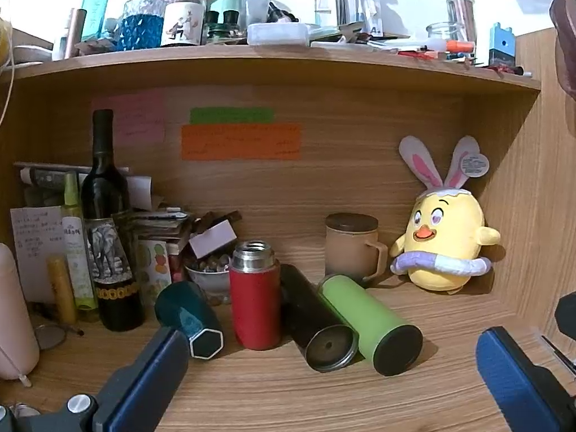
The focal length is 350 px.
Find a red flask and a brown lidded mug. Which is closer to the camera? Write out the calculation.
Red flask: at (254, 299), depth ≈ 38.6 cm
Brown lidded mug: at (352, 244), depth ≈ 56.2 cm
Depths: 38.6 < 56.2
Closer: red flask
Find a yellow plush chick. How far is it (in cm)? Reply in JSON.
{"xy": [444, 234], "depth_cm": 53.9}
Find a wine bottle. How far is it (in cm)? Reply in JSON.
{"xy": [108, 228], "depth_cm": 36.8}
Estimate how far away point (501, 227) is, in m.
0.55
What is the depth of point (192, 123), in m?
0.54
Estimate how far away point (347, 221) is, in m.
0.59
